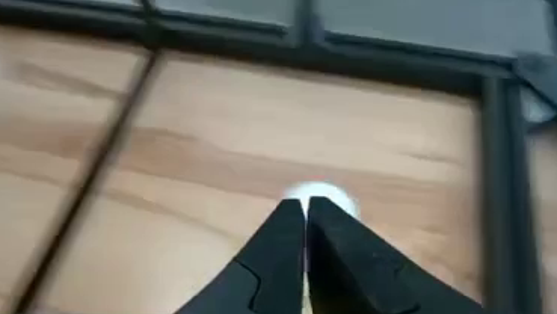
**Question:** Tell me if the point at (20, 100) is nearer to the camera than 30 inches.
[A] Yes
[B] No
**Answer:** A

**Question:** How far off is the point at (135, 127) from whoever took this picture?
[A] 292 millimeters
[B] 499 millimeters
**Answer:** A

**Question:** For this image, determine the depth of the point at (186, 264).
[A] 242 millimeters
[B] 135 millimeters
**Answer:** A

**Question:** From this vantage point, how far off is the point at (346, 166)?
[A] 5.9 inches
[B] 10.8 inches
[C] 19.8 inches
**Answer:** B

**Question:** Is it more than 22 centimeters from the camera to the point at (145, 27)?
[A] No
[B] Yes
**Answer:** B

